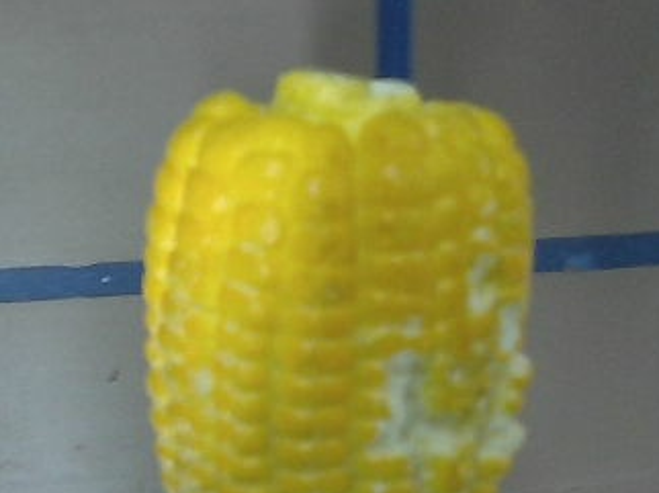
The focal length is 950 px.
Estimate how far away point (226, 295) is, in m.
0.150
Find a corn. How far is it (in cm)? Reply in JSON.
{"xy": [338, 246], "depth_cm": 14.3}
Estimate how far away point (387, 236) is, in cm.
14.3
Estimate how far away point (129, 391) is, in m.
0.308
